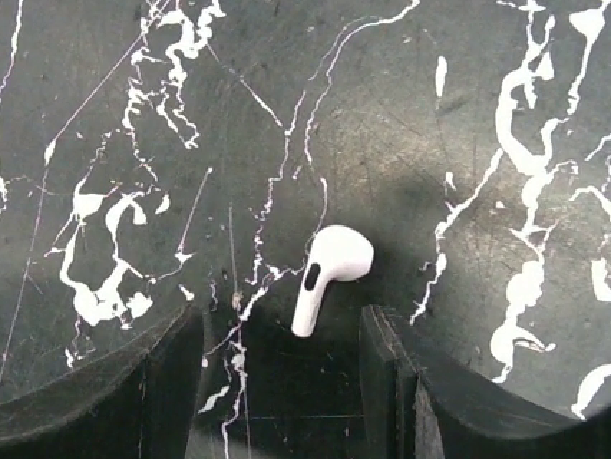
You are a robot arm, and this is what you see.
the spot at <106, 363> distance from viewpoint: 0.099 m.
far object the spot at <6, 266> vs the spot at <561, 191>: The spot at <6, 266>.
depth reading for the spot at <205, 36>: 0.162 m.
